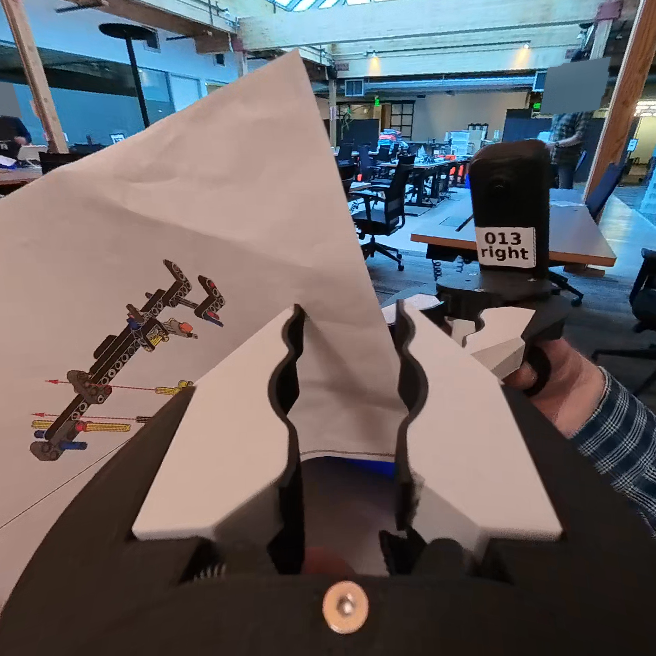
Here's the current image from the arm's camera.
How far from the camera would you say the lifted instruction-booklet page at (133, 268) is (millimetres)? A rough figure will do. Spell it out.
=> One hundred eighty millimetres
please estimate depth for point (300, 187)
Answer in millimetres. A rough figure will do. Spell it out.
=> One hundred thirty-eight millimetres
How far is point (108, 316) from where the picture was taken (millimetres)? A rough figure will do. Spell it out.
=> One hundred ninety-two millimetres
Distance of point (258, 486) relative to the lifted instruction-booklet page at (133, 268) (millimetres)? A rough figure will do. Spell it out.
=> One hundred forty-six millimetres
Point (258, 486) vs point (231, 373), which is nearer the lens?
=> Point (258, 486)
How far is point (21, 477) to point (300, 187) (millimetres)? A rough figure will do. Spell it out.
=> One hundred sixty-seven millimetres
